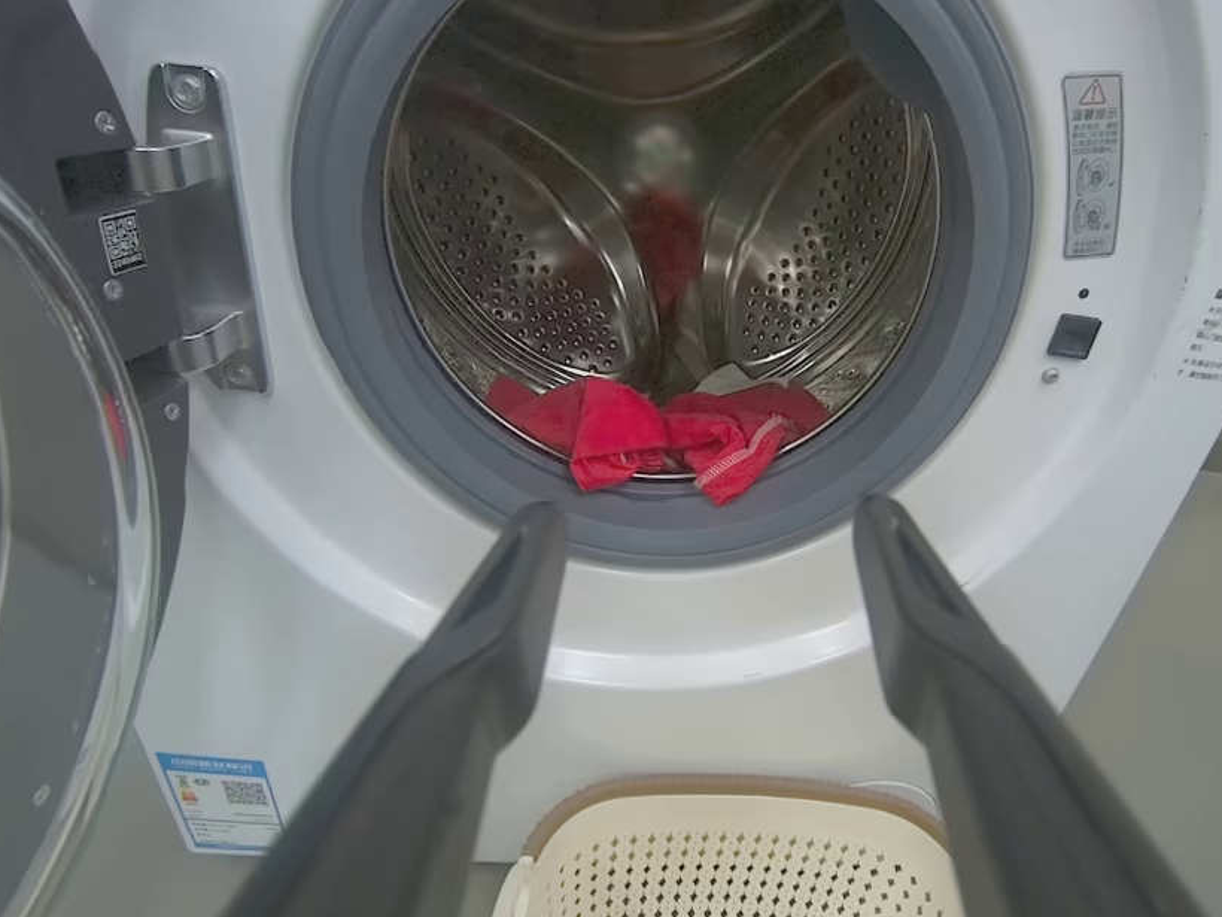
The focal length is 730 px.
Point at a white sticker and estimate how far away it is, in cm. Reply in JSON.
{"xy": [1096, 91], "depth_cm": 31.2}
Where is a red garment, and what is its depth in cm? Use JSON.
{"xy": [592, 419], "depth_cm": 45.2}
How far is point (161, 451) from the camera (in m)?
0.297
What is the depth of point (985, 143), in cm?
31.9
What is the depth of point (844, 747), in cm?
50.2
